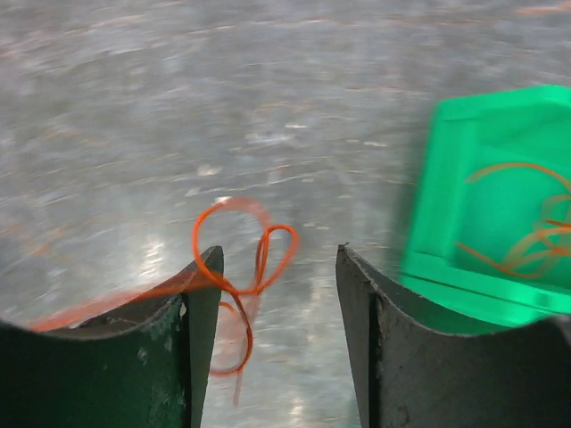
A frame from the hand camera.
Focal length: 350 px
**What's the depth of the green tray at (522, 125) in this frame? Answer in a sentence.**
I'd say 0.219 metres.

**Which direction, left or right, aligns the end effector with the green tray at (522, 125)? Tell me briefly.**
Right.

